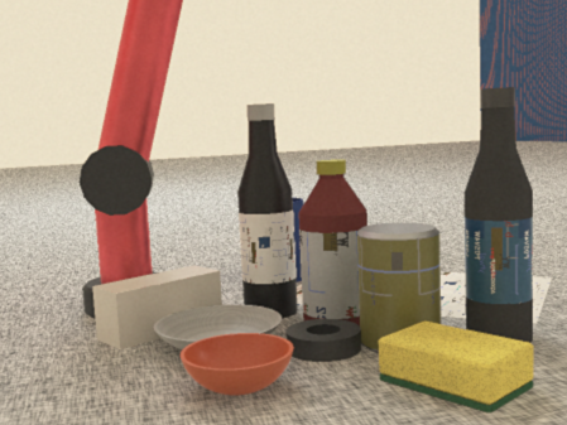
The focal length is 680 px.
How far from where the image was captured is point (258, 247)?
730mm

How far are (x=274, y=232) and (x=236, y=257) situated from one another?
0.379 metres

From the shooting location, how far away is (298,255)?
2.977ft

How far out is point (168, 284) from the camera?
69.2cm

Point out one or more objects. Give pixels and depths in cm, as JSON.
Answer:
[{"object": "bowl", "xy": [236, 357], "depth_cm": 58.6}, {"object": "block", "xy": [150, 303], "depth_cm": 67.9}, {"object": "bottle", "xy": [499, 227], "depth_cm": 60.4}]

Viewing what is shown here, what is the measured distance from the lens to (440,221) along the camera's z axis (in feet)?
4.539

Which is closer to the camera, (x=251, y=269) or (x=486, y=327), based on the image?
(x=486, y=327)

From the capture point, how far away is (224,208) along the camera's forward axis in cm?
177.3

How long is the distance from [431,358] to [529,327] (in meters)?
0.160

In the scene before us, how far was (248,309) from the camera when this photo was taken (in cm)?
70.8

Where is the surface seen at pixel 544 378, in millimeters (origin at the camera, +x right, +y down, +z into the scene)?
(205, 131, 540)

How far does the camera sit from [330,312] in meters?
0.678

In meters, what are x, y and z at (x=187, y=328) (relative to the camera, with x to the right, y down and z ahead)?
(-0.097, 0.117, 0.689)

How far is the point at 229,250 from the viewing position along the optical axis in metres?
1.168

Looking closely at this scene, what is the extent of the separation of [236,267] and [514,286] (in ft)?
1.617

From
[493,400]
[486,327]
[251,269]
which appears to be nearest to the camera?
[493,400]

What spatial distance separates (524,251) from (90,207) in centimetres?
155.3

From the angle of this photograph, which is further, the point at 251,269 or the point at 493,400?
the point at 251,269
